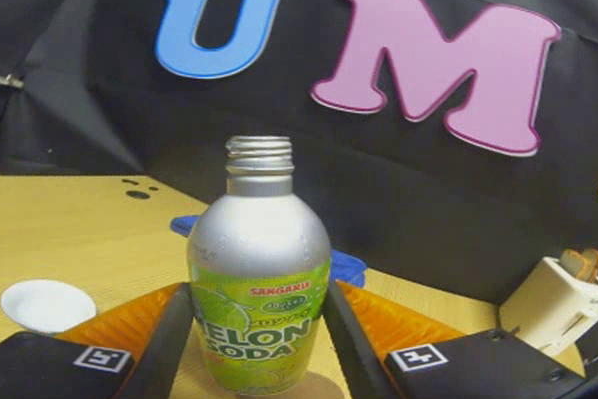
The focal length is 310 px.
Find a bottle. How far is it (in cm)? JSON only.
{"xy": [258, 246], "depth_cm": 11.1}
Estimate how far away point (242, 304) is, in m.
0.111
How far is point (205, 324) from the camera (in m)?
0.125
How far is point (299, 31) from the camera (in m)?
0.479
